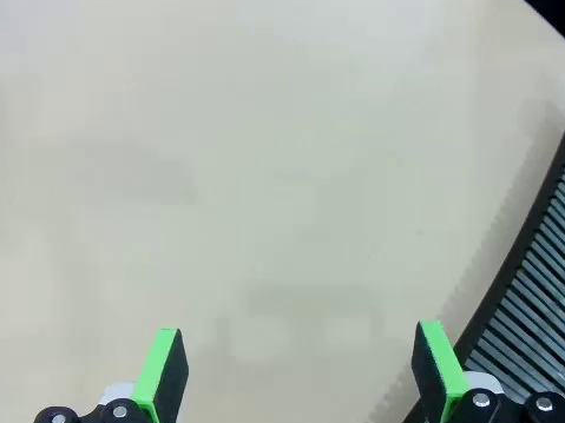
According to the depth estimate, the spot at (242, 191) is 26 cm from the camera.
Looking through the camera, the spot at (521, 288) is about 25 cm away.
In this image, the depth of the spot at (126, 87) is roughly 26 cm.
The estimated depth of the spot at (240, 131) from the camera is 27 cm.
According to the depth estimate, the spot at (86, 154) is 26 cm from the camera.
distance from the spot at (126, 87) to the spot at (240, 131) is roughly 8 cm
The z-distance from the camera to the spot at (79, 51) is 26 cm.
